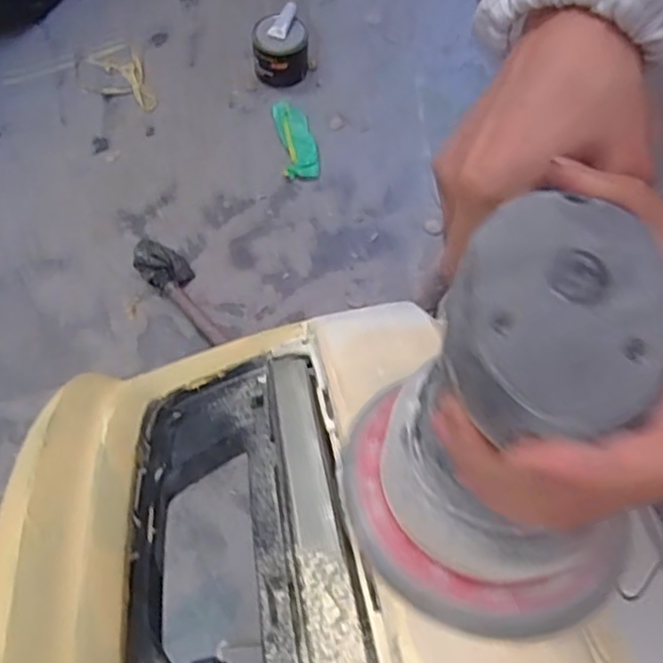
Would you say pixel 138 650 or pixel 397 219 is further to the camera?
pixel 397 219

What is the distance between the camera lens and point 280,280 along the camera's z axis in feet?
4.997

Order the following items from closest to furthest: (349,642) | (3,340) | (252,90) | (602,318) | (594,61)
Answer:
1. (602,318)
2. (594,61)
3. (349,642)
4. (3,340)
5. (252,90)

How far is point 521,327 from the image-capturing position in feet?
0.658

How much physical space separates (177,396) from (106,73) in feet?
5.229

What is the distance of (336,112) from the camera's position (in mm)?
1707

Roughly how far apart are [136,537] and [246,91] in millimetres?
1573

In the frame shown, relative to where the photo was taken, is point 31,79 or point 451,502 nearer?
point 451,502

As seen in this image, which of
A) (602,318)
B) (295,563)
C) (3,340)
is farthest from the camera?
(3,340)

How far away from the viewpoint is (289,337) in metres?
0.559

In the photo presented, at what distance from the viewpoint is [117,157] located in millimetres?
1620

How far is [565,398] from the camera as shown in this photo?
0.632 feet

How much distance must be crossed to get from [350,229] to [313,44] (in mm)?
626

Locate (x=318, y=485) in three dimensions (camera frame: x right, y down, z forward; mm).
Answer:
(-9, 94, 400)

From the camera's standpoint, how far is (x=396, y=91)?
175.9cm

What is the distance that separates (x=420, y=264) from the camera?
5.194 ft

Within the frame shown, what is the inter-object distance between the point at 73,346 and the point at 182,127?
2.185 ft

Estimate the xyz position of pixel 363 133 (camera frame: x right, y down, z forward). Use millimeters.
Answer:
(87, -543, 1697)

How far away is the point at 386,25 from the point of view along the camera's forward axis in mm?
1871

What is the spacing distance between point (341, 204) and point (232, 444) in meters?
1.218

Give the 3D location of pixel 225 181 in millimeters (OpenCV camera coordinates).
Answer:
(-279, -396, 1624)

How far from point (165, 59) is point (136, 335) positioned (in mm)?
862

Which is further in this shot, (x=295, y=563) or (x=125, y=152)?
(x=125, y=152)
